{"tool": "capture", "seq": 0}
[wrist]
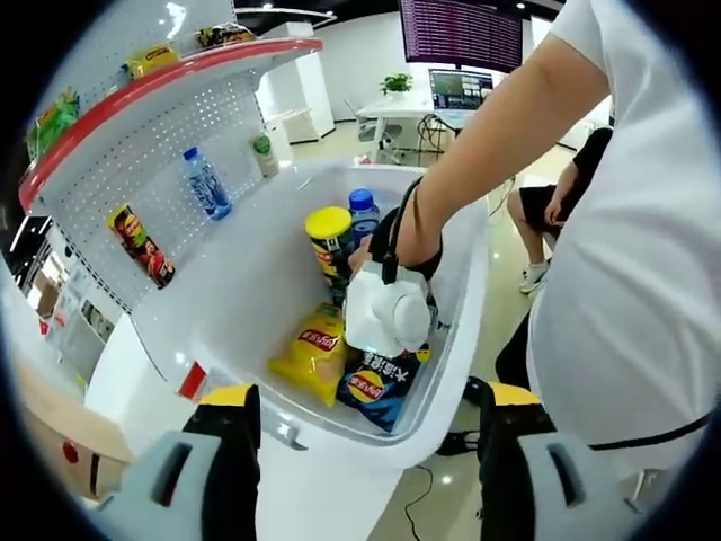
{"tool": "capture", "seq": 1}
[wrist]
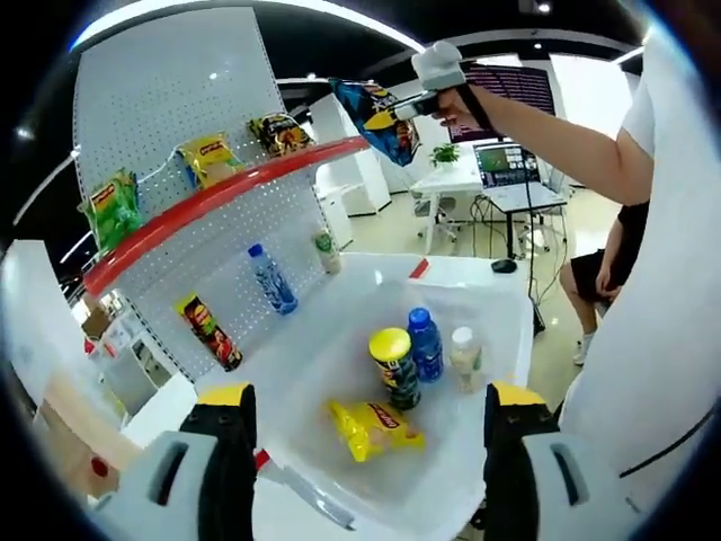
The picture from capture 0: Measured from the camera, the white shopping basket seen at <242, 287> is 30.0 cm away.
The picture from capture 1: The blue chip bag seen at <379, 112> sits 32.5 cm from the camera.
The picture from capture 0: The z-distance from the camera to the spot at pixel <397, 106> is 196.0 cm.
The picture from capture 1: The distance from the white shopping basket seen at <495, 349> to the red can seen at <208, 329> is 61.8 cm.
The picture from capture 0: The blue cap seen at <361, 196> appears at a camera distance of 37.8 cm.
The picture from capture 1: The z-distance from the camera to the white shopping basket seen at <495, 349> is 40.9 cm.
